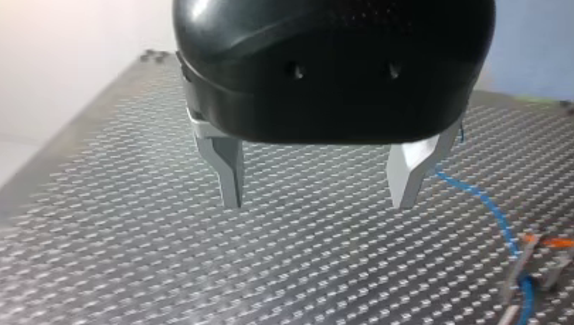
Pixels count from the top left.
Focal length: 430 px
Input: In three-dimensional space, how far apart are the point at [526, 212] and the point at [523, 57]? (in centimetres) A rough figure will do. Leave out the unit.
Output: 49
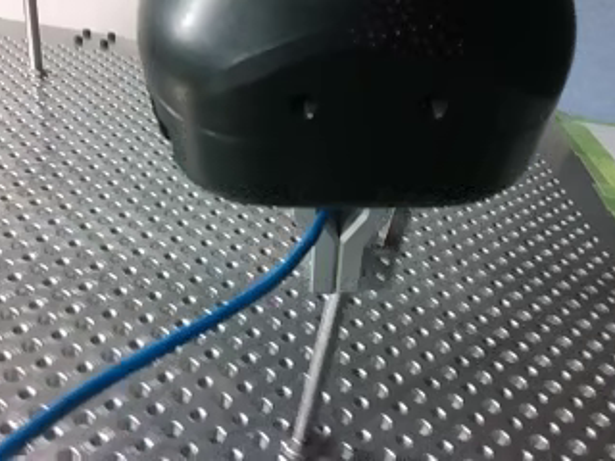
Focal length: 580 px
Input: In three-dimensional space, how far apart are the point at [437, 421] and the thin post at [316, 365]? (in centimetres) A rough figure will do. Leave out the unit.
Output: 9
